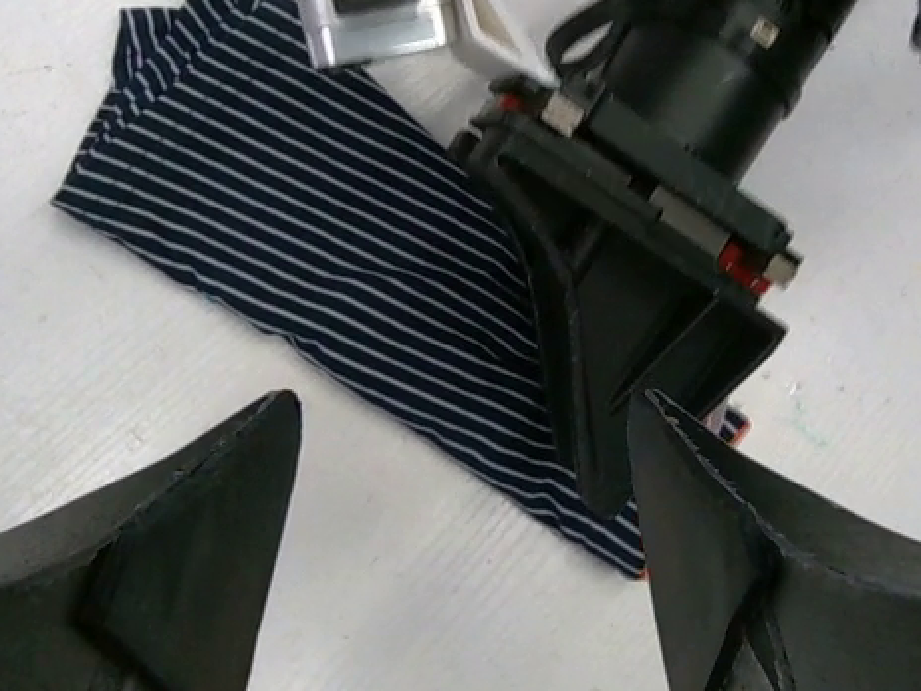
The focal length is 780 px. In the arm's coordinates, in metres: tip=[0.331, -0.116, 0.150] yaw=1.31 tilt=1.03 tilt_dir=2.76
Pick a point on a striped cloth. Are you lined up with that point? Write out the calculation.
Striped cloth: at (272, 181)
Where the gripper would land, going straight down: (404, 410)
Offset right in the picture ≈ -0.051 m
Offset up in the picture ≈ 0.082 m
Picture right, in the arm's axes = (cos(yaw), sin(yaw)) = (cos(1.31), sin(1.31)) = (0.258, 0.966)
Picture up, in the arm's axes = (-sin(yaw), cos(yaw)) = (-0.966, 0.258)
Move = offset right × picture right + offset up × picture up = -0.051 × (0.258, 0.966) + 0.082 × (-0.966, 0.258) = (-0.092, -0.028) m
Goal = tip + move = (0.331, -0.116) + (-0.092, -0.028) = (0.239, -0.144) m
Length of the move = √((-0.092)² + (-0.028)²) = 0.096 m
Lined up (within 0.02 m)? 0.096 ≥ 0.02, so no
